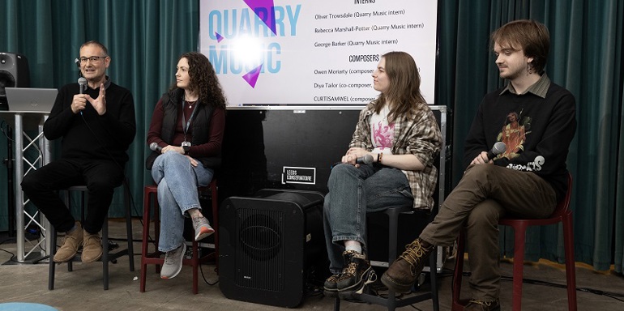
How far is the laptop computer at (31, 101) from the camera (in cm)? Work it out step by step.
Edges: (6, 99), (55, 100)
Real size ~ 29.4 cm
Apparent size = sqrt((55 - 6)**2 + (100 - 99)**2) = 49 px
Focal length ~ 510 px
Depth = focal length * real size / apparent size = 510 * 29.4 / 49 = 306.0 cm
